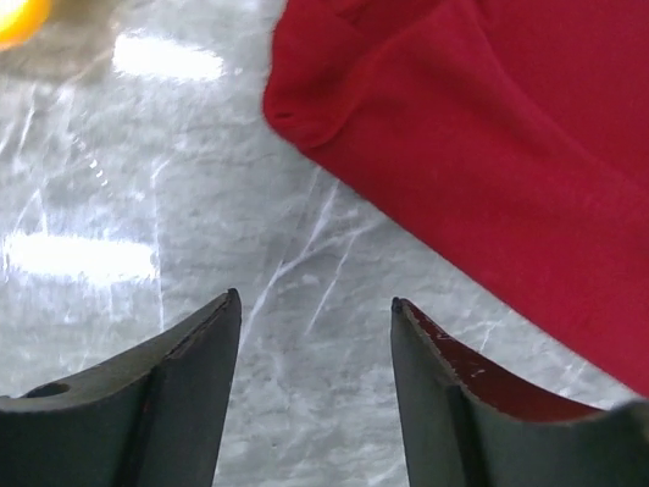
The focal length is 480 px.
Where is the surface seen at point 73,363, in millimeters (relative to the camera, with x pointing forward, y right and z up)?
(229, -120, -57)

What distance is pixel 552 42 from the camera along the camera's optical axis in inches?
9.33

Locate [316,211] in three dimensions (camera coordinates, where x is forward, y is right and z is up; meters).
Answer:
(0.238, -0.004, 0.016)

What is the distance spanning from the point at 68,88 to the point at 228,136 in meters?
0.07

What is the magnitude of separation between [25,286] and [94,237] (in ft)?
0.12

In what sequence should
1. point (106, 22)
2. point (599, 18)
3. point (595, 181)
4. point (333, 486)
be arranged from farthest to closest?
point (333, 486), point (595, 181), point (599, 18), point (106, 22)

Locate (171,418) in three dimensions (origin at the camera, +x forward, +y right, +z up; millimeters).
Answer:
(90, -29, -33)

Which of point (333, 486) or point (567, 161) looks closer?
point (567, 161)

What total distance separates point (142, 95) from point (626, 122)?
0.816 feet

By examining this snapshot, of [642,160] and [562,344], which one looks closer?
[642,160]

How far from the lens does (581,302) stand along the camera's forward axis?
0.923ft

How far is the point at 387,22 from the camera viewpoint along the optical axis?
21.8cm

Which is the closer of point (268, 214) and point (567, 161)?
point (268, 214)

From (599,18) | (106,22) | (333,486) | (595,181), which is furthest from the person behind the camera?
(333,486)

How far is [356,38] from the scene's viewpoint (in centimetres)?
21.5

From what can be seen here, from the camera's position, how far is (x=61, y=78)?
200mm

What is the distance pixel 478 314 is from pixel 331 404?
9.9 centimetres

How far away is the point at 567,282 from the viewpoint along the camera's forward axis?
0.28 m

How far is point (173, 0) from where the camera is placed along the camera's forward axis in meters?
0.20

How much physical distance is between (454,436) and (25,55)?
215mm

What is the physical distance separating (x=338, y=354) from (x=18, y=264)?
0.523ft

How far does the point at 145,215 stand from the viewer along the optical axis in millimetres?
220

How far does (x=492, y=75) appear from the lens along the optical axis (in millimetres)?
232
